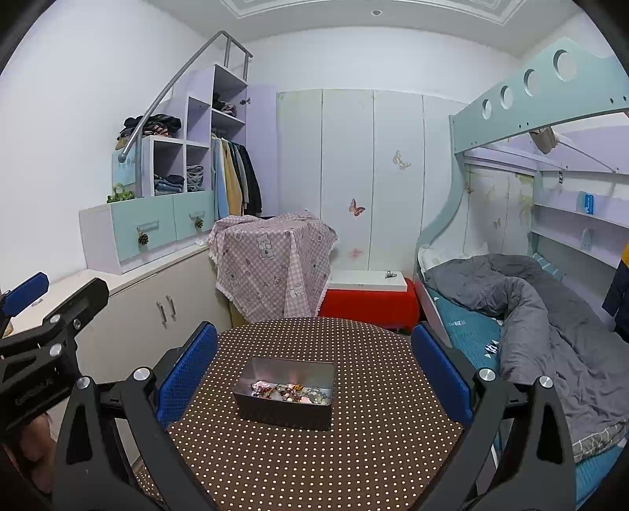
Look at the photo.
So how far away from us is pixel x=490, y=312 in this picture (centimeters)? Looks like 101.0 cm.
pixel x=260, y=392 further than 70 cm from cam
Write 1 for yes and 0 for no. 0
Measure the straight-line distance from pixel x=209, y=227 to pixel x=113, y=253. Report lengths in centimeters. I get 66.2 cm.
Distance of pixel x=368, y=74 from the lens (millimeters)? Somewhere near 1500 mm.
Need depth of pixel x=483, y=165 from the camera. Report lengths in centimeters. 148.5 cm from the camera.
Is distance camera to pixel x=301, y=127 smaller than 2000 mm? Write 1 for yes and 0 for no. 1
